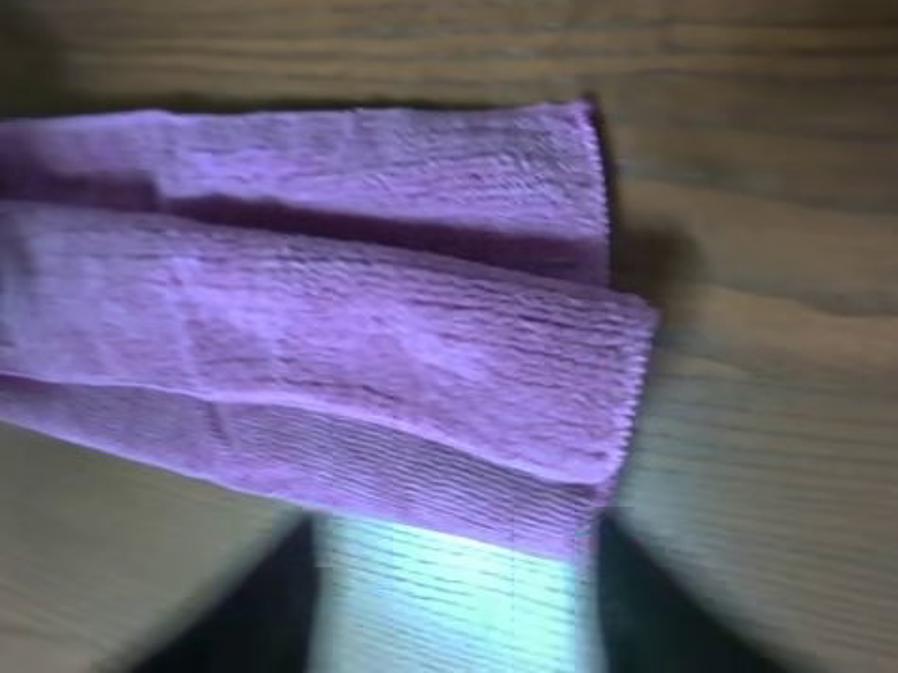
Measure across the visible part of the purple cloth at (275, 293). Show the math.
Actual size ≈ 13.1 cm
Edges: (273, 113), (279, 497)
Size in the image = √((279 - 273)² + (497 - 113)²) = 384 px
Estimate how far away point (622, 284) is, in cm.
17.2
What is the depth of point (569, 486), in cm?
18.6
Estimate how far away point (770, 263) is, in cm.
15.8
